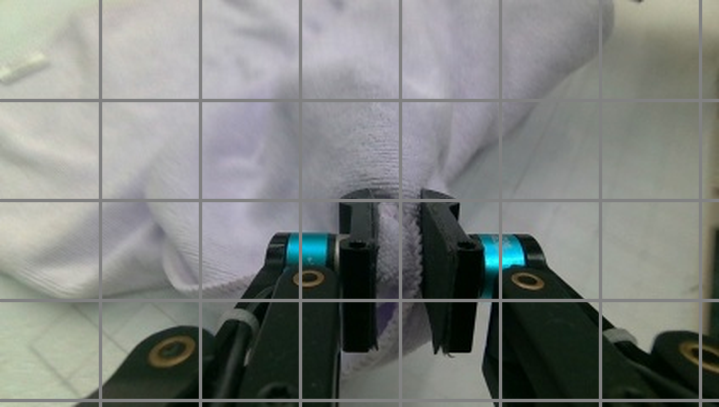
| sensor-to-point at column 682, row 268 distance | 0.190 metres |
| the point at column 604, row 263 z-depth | 0.189 metres |
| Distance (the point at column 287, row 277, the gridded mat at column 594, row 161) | 0.228 metres |
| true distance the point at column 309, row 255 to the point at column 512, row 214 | 0.153 metres |
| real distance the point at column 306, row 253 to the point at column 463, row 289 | 0.035 metres |
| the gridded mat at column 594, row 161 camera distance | 0.228 metres |
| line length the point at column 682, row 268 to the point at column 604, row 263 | 0.042 metres |
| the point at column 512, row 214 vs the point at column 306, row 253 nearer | the point at column 306, row 253 |
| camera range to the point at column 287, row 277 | 0.071 metres |
